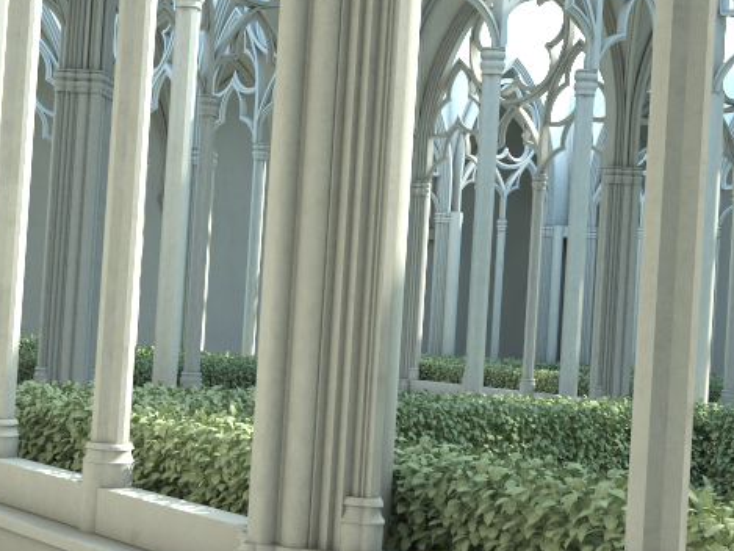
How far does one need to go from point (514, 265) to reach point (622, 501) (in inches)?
1308

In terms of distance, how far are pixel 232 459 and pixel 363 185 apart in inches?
71.7

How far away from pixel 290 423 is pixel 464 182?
25.7 metres

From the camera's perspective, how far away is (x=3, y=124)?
7.85 m

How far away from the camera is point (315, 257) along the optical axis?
5.42 m

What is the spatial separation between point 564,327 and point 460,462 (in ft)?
25.2

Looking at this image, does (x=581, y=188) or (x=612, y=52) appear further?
(x=612, y=52)

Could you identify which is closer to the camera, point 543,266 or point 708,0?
point 708,0

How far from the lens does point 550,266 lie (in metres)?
32.6

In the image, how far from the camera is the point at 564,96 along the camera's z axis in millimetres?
35193

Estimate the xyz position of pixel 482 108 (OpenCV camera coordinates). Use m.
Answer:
(1.04, -1.51, 12.75)

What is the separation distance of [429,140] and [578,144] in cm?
1105

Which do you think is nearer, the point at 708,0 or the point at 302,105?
the point at 708,0

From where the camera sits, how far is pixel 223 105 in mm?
21150

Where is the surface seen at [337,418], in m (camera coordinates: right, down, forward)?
(-0.12, 0.56, 5.40)

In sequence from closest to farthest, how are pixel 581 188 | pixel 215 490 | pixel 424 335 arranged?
1. pixel 215 490
2. pixel 581 188
3. pixel 424 335

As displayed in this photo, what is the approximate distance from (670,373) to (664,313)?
7.2 inches

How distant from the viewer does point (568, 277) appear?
13.5 meters

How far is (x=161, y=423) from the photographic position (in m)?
7.26

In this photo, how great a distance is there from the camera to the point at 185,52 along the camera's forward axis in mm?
10570

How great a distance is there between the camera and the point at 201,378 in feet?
55.0

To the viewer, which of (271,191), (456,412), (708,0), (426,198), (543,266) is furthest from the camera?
(543,266)

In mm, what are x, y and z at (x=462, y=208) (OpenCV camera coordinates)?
(2483, -1741, 36750)
